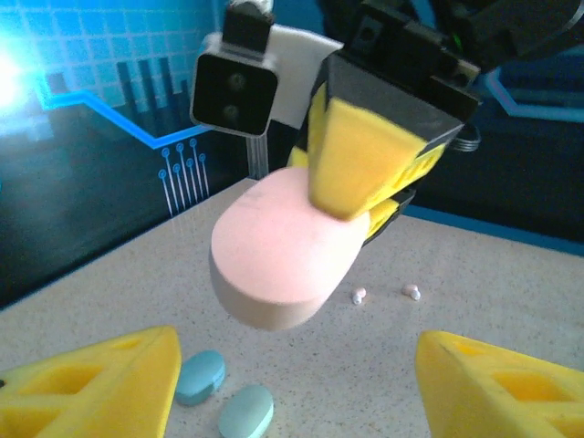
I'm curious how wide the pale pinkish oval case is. The width across the pale pinkish oval case works out to 0.039 m.
